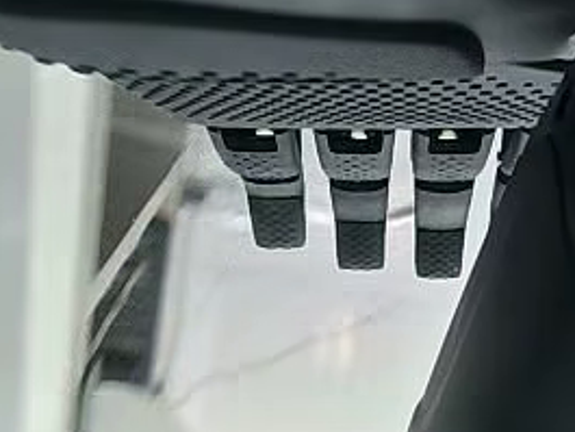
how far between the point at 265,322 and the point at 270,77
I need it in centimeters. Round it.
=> 89 cm
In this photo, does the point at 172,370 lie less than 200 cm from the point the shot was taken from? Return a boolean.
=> true
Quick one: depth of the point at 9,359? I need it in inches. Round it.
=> 13 in
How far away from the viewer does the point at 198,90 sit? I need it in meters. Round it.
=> 0.10 m
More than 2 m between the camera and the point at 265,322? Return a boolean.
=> false
